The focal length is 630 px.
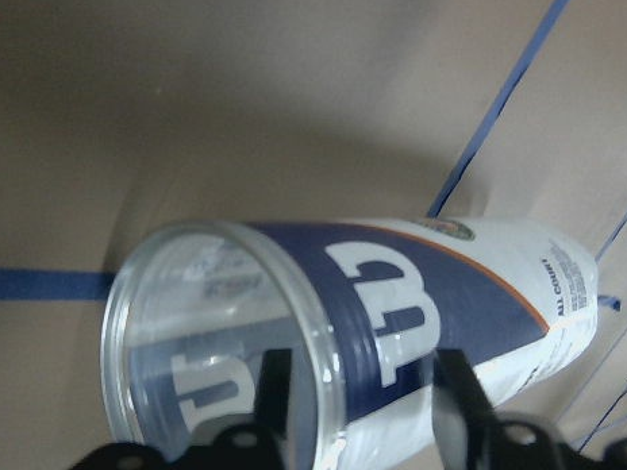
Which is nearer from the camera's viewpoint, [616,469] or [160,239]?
[616,469]

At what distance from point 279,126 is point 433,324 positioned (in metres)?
0.077

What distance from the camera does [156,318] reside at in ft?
0.617

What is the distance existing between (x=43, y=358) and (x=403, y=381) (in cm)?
11.0

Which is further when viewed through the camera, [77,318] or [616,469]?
[77,318]

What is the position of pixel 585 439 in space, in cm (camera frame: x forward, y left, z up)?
(90.0, -38.9, -29.3)

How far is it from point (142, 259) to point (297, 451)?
0.072 m

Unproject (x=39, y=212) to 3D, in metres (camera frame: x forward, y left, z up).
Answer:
(0.165, 0.071, 0.006)

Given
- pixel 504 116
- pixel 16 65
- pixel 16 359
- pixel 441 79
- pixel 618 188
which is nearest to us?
pixel 16 65

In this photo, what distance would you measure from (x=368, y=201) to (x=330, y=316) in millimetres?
111

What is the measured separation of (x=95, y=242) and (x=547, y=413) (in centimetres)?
59.8

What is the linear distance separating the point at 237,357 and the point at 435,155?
0.120 m

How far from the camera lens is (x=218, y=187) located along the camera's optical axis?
7.76 inches

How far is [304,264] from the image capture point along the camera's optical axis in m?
0.151

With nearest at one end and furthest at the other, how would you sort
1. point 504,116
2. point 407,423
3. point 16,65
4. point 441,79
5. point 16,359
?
point 16,65, point 407,423, point 16,359, point 441,79, point 504,116

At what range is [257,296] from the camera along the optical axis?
0.201 metres

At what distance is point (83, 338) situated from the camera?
0.199m

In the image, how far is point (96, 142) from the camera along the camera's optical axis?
6.41 inches

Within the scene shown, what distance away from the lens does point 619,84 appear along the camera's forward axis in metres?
0.327

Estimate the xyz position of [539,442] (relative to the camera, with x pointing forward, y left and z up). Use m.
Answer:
(0.108, -0.039, -0.036)

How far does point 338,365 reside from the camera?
0.469 feet

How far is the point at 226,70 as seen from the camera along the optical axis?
17.4 centimetres

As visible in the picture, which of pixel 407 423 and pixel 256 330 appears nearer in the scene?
pixel 407 423
